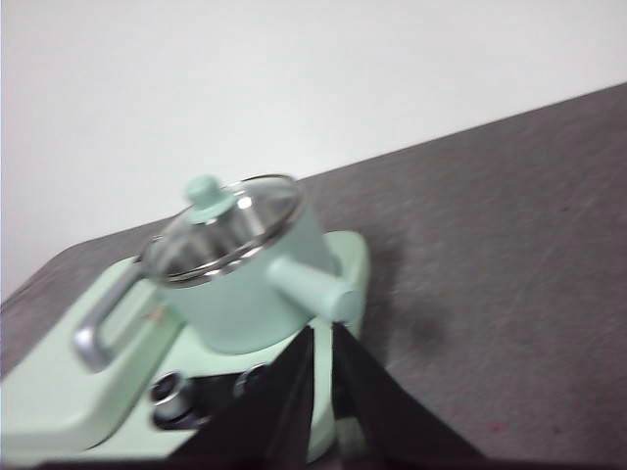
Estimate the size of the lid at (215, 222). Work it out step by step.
True size: about 14.3 cm
Edge pixels: (146, 273), (281, 175)
Apparent size = sqrt((281 - 146)^2 + (273 - 175)^2) = 167 px
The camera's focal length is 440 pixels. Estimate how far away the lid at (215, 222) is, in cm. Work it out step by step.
Distance = focal length * true size / apparent size = 440 * 14.3 / 167 = 37.7 cm
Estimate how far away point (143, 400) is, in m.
0.374
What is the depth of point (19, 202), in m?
1.015
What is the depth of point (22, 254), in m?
1.118
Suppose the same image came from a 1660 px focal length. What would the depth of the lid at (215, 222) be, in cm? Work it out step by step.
Distance = focal length * true size / apparent size = 1660 * 14.3 / 167 = 142.1 cm
